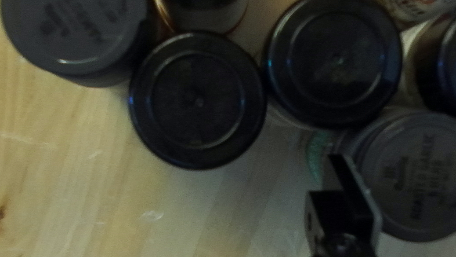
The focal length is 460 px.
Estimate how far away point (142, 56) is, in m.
0.146
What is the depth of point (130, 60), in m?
0.145
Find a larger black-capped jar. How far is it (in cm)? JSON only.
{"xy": [77, 5], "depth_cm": 13.7}
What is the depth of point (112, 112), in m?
0.250
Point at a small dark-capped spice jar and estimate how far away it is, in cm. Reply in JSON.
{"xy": [197, 97], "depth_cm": 14.6}
